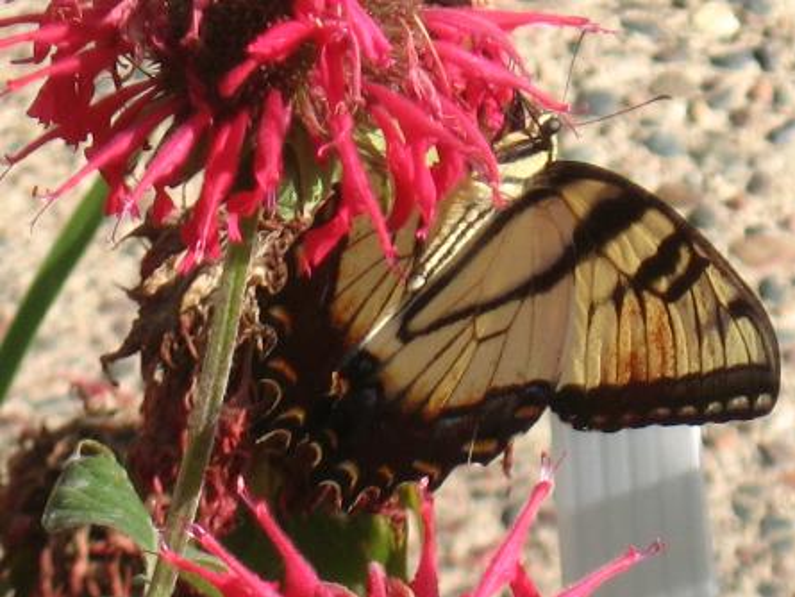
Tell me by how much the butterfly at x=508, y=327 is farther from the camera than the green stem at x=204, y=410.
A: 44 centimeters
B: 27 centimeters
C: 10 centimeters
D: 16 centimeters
C
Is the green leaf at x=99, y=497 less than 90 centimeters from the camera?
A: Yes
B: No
A
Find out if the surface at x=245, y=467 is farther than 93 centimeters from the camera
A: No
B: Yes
A
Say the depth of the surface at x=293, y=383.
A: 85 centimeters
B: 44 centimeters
B
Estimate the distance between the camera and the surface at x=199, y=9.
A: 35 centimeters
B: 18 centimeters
A
